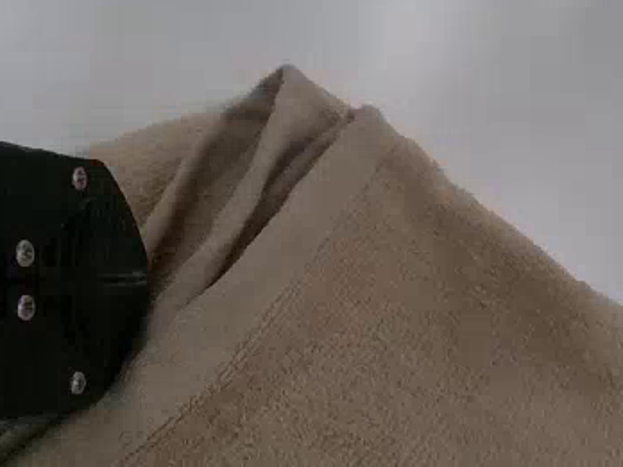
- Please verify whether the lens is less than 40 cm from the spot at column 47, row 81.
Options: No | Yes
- Yes
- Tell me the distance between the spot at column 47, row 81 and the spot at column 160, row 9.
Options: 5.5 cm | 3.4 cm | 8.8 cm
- 8.8 cm
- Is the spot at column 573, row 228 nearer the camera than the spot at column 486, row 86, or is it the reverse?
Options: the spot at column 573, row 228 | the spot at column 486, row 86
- the spot at column 573, row 228
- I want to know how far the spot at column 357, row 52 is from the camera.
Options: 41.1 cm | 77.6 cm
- 41.1 cm
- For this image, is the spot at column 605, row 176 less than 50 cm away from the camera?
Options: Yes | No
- Yes
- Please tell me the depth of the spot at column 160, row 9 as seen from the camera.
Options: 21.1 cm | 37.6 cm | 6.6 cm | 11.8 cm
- 37.6 cm
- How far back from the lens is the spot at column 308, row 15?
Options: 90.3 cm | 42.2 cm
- 42.2 cm
